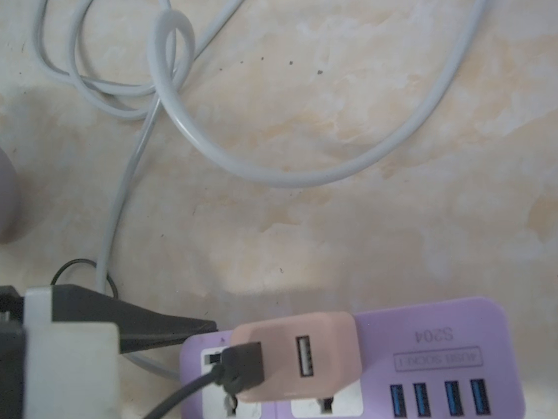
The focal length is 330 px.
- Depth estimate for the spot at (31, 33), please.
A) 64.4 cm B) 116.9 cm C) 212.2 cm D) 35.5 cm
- D)
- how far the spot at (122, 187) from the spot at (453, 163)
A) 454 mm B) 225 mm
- B)
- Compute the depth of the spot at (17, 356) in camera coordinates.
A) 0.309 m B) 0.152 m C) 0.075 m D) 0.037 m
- C)
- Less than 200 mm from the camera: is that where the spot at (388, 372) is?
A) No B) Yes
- B)
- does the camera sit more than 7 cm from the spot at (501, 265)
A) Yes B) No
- A)
